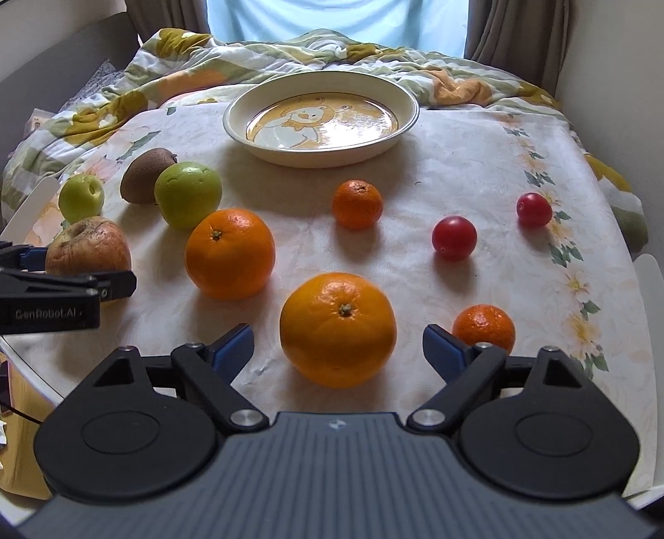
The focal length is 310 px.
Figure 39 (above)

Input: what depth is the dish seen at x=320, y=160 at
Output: 9.2 inches
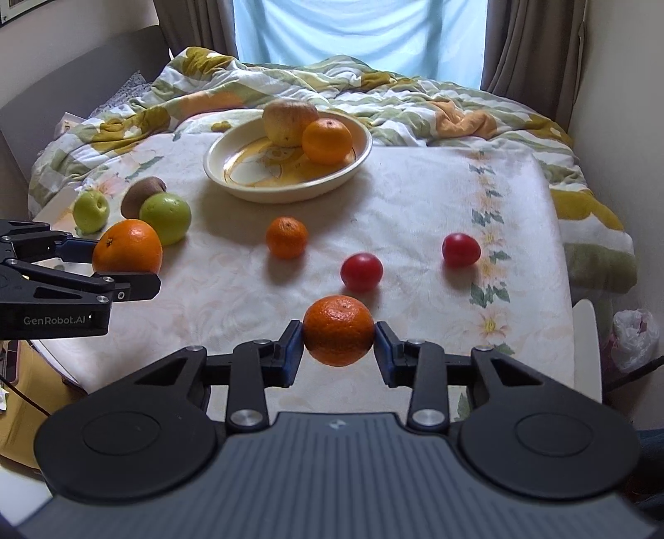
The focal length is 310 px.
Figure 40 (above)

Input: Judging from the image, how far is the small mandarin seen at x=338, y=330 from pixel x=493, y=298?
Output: 6.4 inches
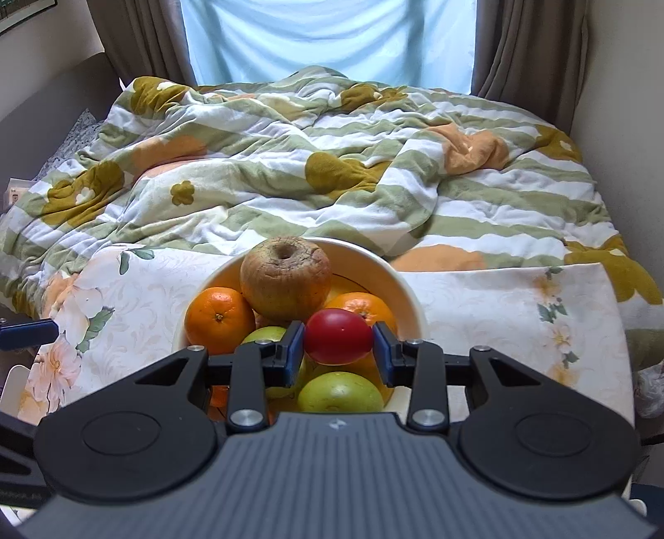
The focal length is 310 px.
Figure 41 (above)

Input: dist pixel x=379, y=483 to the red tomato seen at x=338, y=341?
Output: 3.5 inches
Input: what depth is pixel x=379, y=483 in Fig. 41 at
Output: 1.6 inches
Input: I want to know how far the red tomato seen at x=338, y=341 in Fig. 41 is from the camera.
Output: 5.0 inches
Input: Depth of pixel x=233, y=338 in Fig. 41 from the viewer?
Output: 8.3 inches
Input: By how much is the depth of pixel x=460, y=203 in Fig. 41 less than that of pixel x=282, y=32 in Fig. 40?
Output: 27.1 inches
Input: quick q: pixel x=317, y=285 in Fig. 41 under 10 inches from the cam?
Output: Yep
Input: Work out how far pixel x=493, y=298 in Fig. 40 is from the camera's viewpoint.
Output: 8.9 inches
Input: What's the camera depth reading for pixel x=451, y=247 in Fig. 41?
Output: 19.4 inches
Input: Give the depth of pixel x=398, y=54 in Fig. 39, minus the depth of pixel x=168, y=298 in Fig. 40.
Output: 25.6 inches
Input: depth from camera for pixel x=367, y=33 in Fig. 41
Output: 41.1 inches
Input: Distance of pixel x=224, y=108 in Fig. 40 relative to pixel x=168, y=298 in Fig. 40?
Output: 34.4 inches
